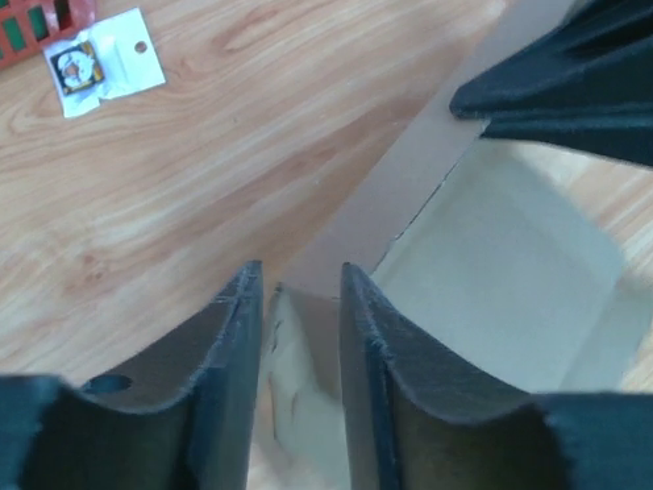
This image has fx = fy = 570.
hmm, the small packet... left of my hand or right? Answer: Left.
Moving forward 330 mm along where it's aimed, does the hand stay short of the small packet? Answer: No.
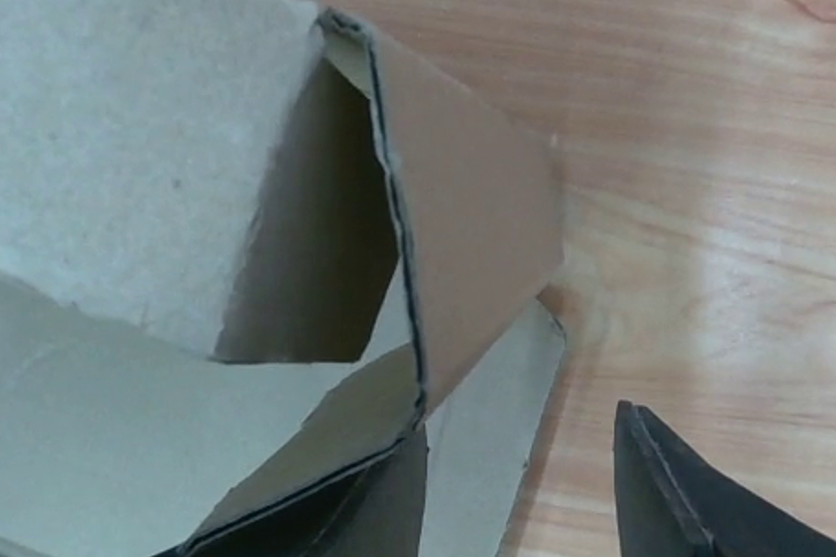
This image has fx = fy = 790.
hmm, the cardboard seen at (134,196)... left of my hand or right? Answer: Left.
